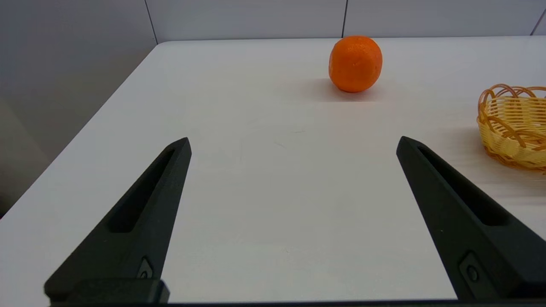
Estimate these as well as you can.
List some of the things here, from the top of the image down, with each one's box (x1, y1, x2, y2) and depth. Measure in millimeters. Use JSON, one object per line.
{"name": "orange fruit", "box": [329, 36, 383, 93], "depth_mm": 361}
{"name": "yellow wicker basket", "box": [477, 84, 546, 172], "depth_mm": 312}

